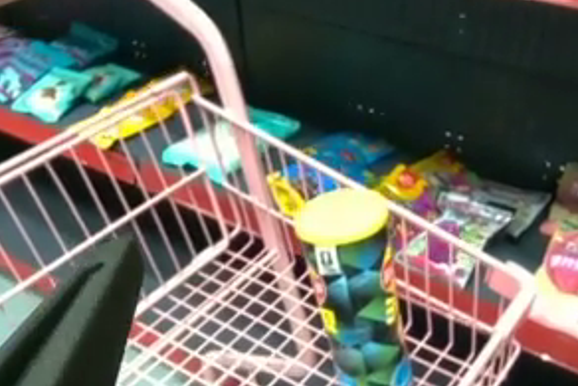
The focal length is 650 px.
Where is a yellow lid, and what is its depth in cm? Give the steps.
Location: (341, 216)
Edge pixels: (295, 228), (387, 205)
Span in the image = sqrt((387 - 295)**2 + (228 - 205)**2) = 95 px
Actual span ~ 6.8 cm
Distance = focal length * actual span / span in the image = 650 * 6.8 / 95 = 46.5 cm
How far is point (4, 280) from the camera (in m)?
1.646
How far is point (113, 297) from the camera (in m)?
0.112
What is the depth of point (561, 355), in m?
0.777
